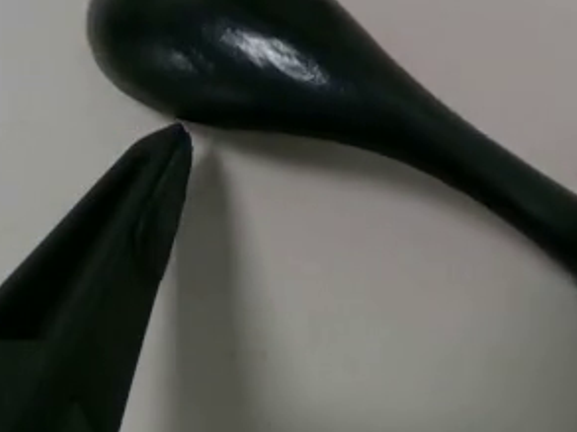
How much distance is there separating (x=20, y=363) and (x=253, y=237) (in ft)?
0.21

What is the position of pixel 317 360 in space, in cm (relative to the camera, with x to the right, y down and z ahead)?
(0.6, 2.9, 13.2)

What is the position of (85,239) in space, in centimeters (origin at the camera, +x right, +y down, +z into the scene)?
(-2.8, 0.3, 9.7)

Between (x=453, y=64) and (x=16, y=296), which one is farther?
(x=453, y=64)

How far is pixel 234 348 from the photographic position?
0.442 ft

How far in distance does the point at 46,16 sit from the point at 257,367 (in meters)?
0.09

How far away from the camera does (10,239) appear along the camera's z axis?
0.475 ft

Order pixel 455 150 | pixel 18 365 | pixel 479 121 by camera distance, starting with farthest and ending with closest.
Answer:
pixel 479 121 → pixel 455 150 → pixel 18 365

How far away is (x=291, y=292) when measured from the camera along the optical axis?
0.13 m

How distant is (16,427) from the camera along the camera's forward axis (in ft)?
0.23

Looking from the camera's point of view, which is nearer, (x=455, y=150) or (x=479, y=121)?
(x=455, y=150)

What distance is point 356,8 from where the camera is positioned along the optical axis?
0.457 feet

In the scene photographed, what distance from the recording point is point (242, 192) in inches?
5.44

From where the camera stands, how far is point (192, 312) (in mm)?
137

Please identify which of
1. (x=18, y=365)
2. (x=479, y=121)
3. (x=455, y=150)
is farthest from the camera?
(x=479, y=121)

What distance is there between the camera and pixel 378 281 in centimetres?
13.2

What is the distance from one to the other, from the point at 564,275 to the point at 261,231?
0.06 m

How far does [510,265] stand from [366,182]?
0.03 m

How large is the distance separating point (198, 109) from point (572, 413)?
0.305 ft

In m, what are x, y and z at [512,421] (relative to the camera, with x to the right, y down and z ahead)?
(0.044, 0.040, 0.124)

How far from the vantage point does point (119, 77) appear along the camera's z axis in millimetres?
130

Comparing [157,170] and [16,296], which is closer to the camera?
[16,296]
